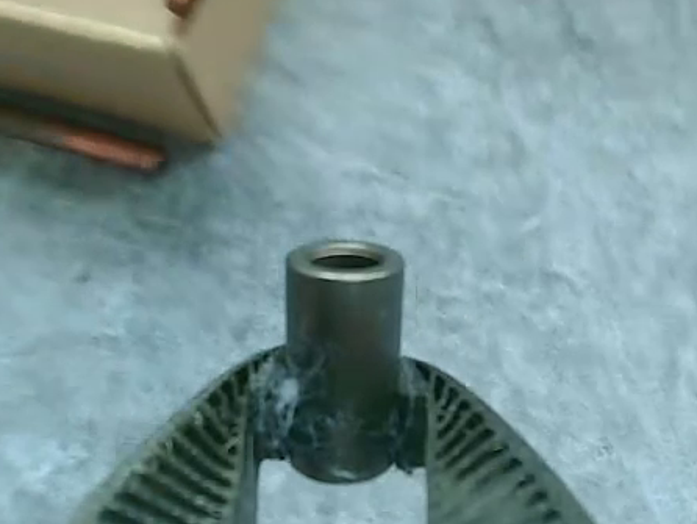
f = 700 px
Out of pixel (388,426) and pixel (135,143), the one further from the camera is pixel (135,143).
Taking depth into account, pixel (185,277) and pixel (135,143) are 4.5 cm apart.
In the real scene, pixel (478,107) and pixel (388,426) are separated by 13.8 cm, point to point.
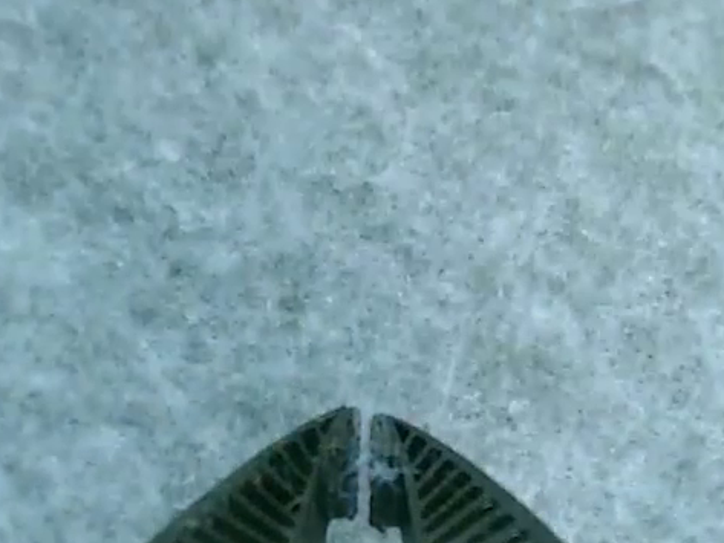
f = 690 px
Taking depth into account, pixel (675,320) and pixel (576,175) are 3.7 cm apart.
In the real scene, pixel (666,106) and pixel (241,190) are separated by 9.2 cm, point to point.
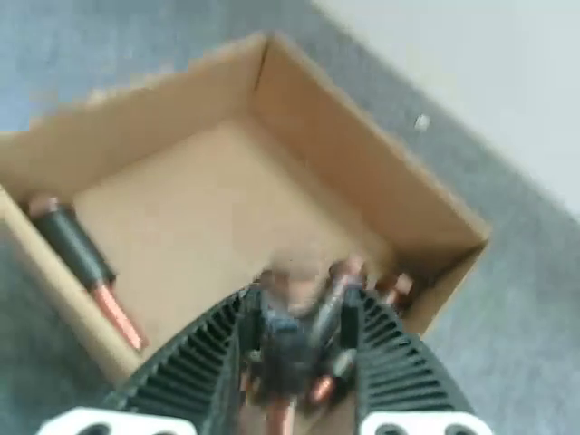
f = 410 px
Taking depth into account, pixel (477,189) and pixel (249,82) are 17.0 cm apart.
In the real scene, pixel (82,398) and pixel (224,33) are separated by 23.9 cm, point to point.
